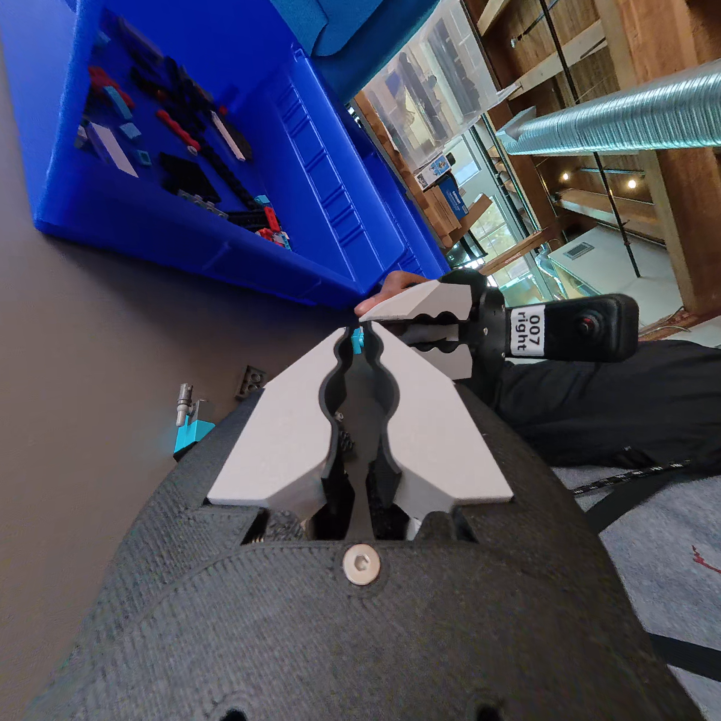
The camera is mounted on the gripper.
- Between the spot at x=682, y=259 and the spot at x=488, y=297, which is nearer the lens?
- The spot at x=488, y=297, I think.
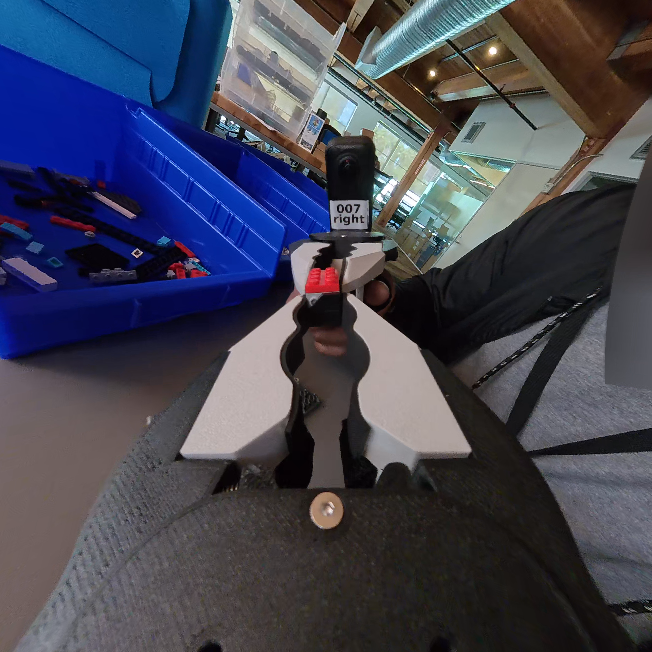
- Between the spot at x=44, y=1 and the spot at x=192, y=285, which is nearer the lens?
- The spot at x=192, y=285, I think.
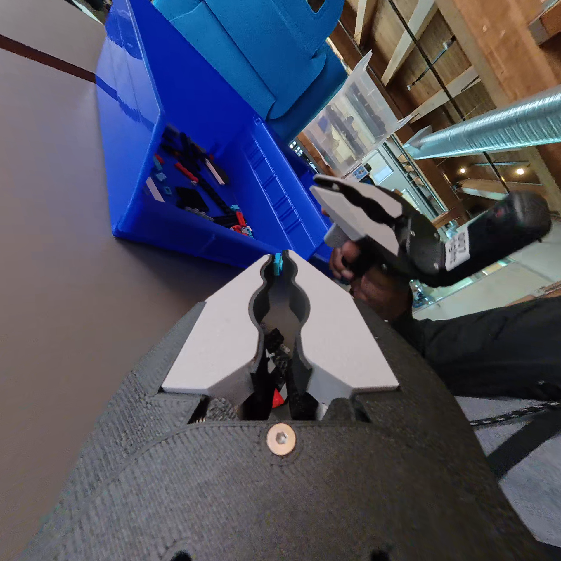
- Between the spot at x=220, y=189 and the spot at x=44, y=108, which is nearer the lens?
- The spot at x=44, y=108, I think.
